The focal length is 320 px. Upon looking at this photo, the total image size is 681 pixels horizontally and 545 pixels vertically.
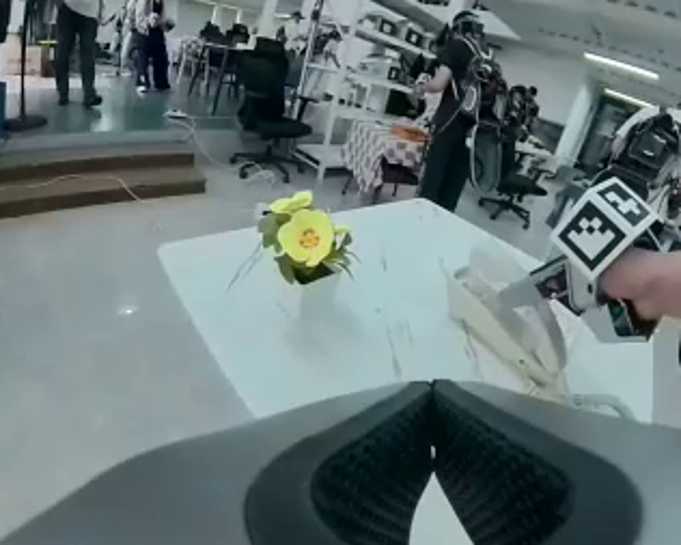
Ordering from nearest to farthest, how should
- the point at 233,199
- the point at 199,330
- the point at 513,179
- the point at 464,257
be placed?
the point at 199,330, the point at 464,257, the point at 233,199, the point at 513,179

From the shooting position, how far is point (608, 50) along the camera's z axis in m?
3.080

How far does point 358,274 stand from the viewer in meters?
0.547

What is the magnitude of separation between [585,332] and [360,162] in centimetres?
211.9

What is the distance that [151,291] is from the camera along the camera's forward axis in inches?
59.54

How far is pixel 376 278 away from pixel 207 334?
0.889ft

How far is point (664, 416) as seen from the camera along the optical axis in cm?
108.2

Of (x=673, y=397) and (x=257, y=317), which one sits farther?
(x=673, y=397)

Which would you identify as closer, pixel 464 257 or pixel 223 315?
pixel 223 315

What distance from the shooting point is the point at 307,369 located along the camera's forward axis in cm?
37.5

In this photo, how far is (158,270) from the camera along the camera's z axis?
64.70 inches

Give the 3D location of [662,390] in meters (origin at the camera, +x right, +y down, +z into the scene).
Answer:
(1.729, 0.756, 1.222)

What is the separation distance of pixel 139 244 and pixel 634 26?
539.3 centimetres

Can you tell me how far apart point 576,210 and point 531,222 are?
3.521 metres

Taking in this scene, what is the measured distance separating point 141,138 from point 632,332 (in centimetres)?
316.8

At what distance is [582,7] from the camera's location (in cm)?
239.0

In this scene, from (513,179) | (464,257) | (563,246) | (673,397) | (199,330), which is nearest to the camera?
(563,246)

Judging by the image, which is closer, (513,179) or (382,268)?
(382,268)

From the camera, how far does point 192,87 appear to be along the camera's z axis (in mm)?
3822

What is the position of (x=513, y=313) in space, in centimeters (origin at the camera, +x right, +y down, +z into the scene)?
(23.3, 6.2, 40.3)

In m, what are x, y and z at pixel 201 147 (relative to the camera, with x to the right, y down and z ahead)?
(-1.261, -1.055, 2.769)

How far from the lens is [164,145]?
2.476m

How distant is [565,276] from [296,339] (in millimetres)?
323
